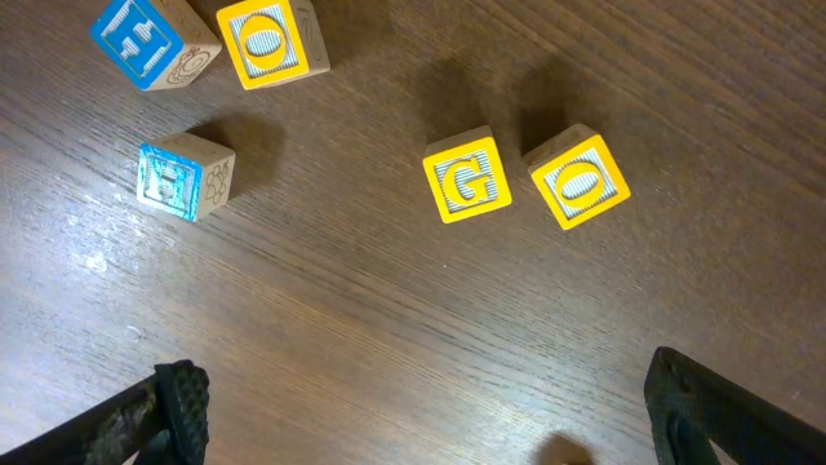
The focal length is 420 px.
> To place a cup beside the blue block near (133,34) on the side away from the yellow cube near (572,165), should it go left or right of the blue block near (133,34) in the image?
Left
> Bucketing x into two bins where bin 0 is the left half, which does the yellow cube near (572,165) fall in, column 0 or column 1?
Column 1
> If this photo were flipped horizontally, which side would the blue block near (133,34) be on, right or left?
Right
